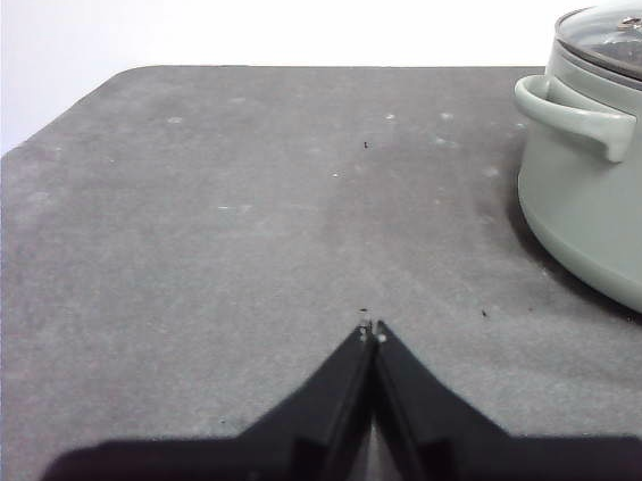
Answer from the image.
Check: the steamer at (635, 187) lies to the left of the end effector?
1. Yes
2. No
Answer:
2.
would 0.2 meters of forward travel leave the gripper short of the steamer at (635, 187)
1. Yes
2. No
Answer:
2.
